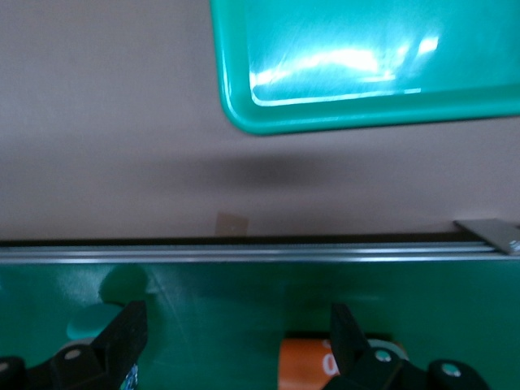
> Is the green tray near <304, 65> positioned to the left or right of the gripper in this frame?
right
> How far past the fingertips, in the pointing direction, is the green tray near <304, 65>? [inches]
4.0 inches
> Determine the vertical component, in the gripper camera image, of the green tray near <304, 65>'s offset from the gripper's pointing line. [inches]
up by 6.0 inches
